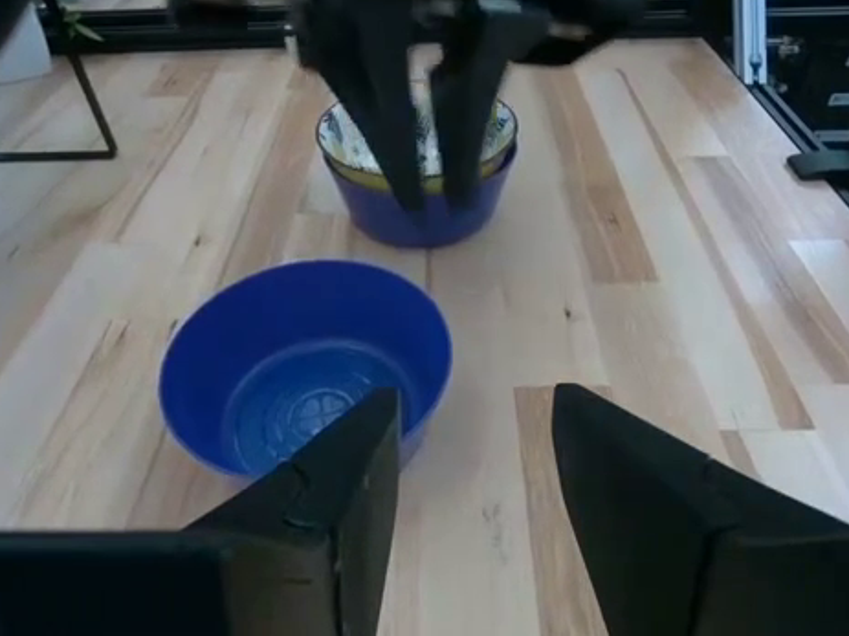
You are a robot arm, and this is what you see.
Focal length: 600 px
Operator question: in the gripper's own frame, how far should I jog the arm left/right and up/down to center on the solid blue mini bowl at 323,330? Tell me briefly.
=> Go 6.2 cm left and 5.3 cm down.
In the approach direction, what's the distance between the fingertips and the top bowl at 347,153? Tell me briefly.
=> Something like 26.2 cm.
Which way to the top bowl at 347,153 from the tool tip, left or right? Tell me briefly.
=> Left, I think.
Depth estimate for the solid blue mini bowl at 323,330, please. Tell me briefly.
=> 29.3 cm.
